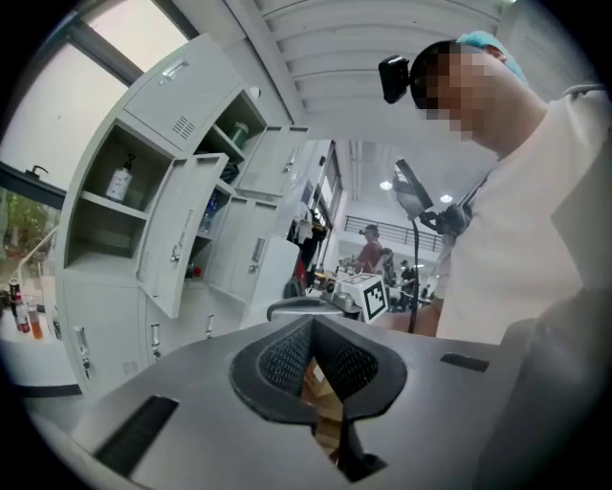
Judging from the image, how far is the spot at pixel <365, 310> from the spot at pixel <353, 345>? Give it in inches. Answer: 6.1
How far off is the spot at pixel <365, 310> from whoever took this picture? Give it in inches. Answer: 8.0
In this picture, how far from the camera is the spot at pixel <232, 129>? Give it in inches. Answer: 23.0
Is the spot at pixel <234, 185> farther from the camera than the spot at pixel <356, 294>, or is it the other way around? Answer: spot at pixel <234, 185>
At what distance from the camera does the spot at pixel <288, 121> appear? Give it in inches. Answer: 55.5
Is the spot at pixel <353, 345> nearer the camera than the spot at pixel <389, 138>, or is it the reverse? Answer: spot at pixel <353, 345>
